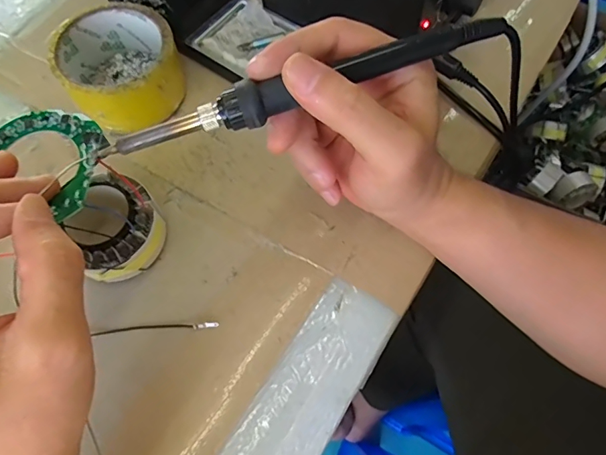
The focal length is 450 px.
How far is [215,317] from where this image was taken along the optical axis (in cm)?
28.6

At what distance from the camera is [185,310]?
0.288 meters

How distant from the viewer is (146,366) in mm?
277

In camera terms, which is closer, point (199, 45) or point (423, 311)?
point (199, 45)

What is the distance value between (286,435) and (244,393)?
35 mm

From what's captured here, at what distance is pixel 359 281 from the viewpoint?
299 millimetres

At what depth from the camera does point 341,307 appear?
11.46 inches

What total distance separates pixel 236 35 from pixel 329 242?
0.626ft

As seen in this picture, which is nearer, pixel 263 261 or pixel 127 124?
pixel 263 261

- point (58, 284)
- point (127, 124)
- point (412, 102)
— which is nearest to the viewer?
point (58, 284)

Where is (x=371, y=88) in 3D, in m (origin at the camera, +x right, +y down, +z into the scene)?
(0.035, -0.072, 0.233)

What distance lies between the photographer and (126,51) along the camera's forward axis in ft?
1.221

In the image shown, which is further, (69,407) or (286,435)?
(286,435)

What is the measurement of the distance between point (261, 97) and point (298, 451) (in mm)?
196

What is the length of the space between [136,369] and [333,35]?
222 millimetres

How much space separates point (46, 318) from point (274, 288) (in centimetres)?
15.0

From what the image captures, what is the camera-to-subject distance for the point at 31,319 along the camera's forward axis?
163 millimetres

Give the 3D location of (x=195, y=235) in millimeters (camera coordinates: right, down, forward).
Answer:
(-74, 6, 312)

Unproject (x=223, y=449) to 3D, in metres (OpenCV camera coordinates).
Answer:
(-0.045, 0.128, 0.259)

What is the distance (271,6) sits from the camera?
372 millimetres

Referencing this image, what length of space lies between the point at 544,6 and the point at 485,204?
256mm

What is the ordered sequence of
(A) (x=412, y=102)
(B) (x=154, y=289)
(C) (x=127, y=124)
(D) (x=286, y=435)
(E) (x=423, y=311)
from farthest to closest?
(E) (x=423, y=311), (C) (x=127, y=124), (B) (x=154, y=289), (D) (x=286, y=435), (A) (x=412, y=102)

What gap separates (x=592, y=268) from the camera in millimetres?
269
